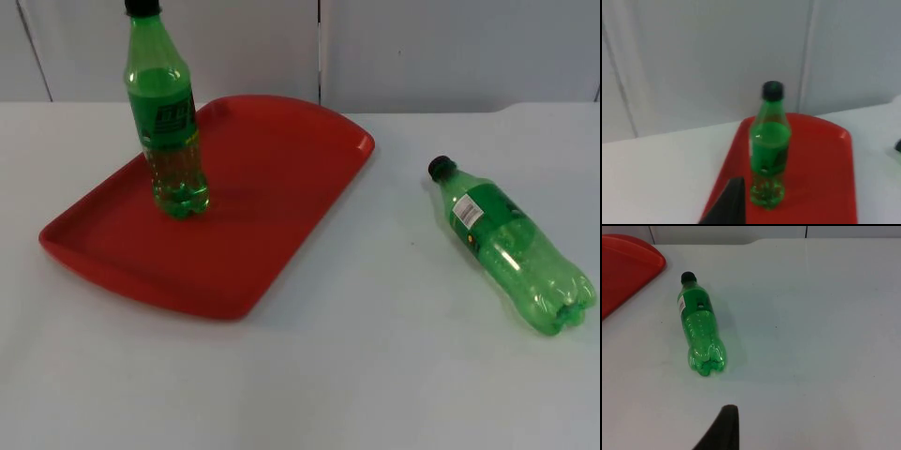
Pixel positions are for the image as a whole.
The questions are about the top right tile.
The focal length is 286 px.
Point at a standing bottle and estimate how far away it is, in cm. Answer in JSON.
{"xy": [769, 145], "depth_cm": 40.9}
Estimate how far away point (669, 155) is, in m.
0.616
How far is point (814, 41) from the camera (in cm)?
63.0
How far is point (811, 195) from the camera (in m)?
0.529
